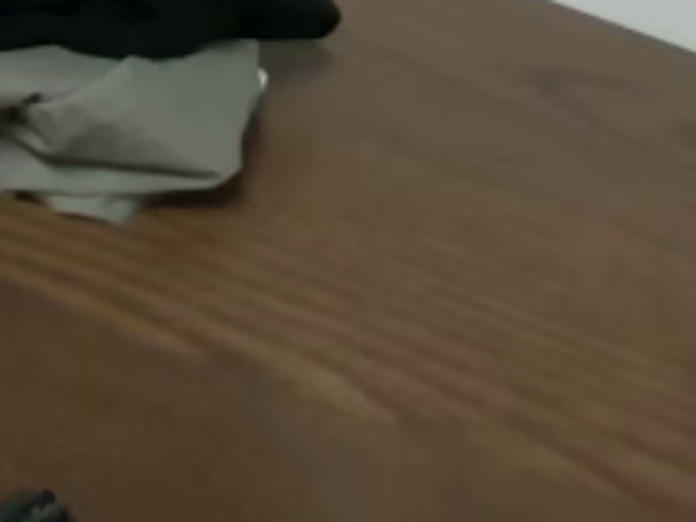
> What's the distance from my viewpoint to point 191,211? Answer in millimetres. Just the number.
387
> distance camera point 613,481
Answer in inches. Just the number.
12.7
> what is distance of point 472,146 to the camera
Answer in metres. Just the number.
0.456
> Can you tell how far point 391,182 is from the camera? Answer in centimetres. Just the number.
42.3
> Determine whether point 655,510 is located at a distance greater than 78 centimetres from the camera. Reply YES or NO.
NO
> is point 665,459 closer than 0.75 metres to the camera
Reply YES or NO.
YES
